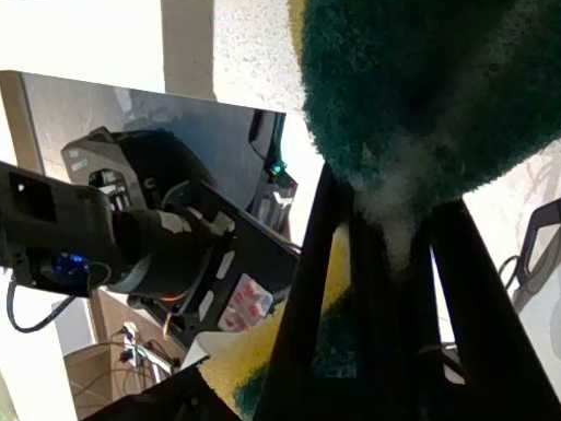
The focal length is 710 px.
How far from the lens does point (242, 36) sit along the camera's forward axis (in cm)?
55.0

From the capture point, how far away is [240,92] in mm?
570

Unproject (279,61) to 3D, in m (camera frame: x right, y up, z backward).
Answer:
(0.000, 0.111, -0.521)

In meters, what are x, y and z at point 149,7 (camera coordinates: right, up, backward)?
(-0.120, 0.188, -0.647)

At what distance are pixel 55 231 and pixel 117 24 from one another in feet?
0.810

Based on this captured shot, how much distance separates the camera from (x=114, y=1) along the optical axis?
69.7cm

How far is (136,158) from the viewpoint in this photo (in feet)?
7.489

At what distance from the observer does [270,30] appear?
0.524 metres

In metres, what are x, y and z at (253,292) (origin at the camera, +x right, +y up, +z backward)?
(-0.026, -0.077, -0.675)

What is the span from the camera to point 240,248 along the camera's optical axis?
69.0cm

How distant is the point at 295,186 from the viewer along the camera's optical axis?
1958mm

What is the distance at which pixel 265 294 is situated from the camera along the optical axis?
66.5cm

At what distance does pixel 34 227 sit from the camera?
0.547 m
